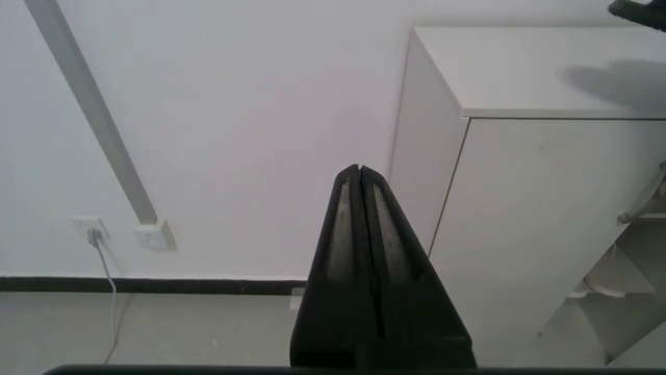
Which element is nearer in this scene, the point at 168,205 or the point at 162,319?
the point at 168,205

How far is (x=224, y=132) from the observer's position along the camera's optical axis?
581 millimetres

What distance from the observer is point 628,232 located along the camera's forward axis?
62.7 cm

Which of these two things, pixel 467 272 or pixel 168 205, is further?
pixel 168 205

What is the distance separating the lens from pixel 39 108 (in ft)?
1.822

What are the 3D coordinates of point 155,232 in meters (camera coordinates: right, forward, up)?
(-0.371, 0.715, -0.085)

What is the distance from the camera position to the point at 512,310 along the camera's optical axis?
0.501 m

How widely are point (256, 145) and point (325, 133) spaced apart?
0.403 ft

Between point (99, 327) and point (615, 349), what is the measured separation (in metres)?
1.137

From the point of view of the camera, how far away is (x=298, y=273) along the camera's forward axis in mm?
847

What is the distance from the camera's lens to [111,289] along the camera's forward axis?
0.888 metres

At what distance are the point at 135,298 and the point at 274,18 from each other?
2.621 feet

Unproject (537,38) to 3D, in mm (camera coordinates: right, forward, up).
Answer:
(256, 417, 191)

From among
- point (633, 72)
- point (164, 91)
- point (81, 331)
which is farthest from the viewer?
point (81, 331)

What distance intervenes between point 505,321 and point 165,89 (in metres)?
0.641

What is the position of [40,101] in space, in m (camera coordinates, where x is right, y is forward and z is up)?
(-0.472, 0.547, 0.147)

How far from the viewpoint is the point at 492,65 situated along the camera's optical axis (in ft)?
1.147

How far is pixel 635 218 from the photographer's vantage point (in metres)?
0.362

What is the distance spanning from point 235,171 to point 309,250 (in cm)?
25.9

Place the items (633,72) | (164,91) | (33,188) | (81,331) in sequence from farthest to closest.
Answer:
(81,331)
(33,188)
(164,91)
(633,72)

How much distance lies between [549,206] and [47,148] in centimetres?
78.9

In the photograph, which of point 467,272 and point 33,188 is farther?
point 33,188

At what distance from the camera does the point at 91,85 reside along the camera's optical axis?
0.520m
